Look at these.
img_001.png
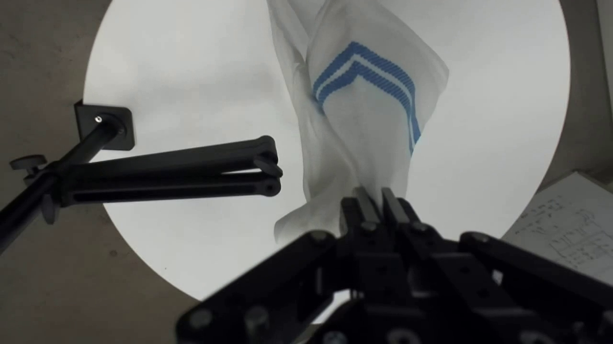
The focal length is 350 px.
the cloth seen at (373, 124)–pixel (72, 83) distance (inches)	54.3
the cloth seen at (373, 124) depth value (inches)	7.0
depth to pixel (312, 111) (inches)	7.9
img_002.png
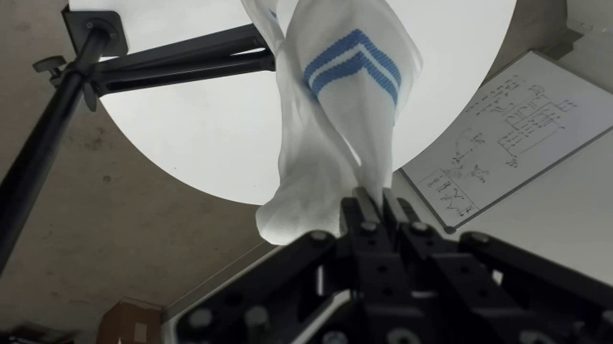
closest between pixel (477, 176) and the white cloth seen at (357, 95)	white cloth seen at (357, 95)
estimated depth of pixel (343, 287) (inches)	5.0
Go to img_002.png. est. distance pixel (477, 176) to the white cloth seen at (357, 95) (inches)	62.3
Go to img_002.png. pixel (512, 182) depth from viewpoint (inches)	59.4
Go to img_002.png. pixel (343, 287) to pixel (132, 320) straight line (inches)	99.1
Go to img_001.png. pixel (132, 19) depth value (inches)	20.8
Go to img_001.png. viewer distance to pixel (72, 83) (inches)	48.2
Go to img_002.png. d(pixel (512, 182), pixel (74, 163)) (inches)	74.6
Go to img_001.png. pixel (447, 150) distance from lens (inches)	26.8
